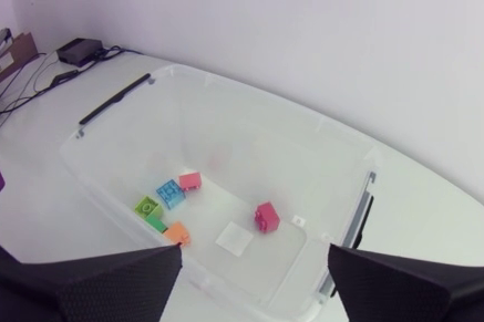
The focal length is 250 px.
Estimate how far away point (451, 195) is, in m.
0.418
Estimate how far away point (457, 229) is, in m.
0.370
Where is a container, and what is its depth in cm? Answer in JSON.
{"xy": [246, 100], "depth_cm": 26.5}
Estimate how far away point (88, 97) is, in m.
0.536
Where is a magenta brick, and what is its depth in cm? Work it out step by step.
Position in the image: (268, 216)
Edge pixels: (260, 205), (271, 231)
Span in the image = √((271 - 260)² + (231 - 205)²) = 28 px
Physical span ≈ 4.0 cm
Depth = focal length · physical span / span in the image = 250 · 4.0 / 28 = 35.7 cm
